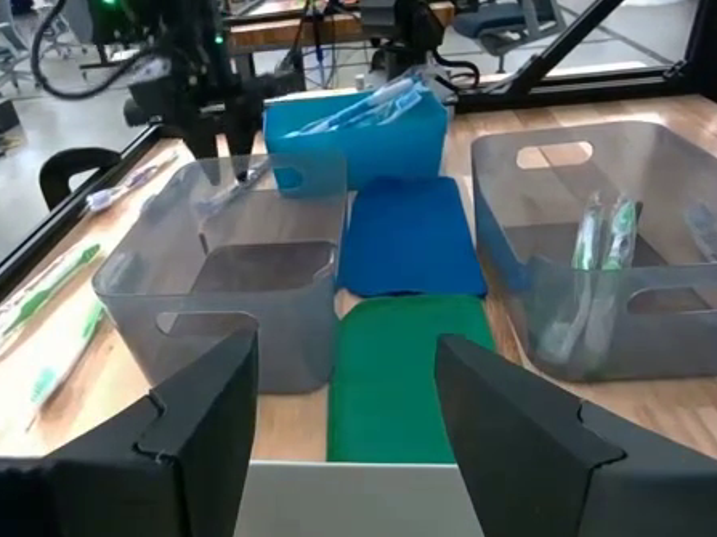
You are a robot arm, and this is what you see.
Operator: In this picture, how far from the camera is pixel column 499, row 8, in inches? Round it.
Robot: 93
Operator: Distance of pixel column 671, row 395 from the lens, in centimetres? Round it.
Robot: 30
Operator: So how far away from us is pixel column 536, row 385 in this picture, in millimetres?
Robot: 83
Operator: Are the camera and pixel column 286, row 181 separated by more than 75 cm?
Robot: No.
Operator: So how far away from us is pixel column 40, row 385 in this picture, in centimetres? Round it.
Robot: 33
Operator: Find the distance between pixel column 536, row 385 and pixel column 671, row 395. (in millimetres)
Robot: 266
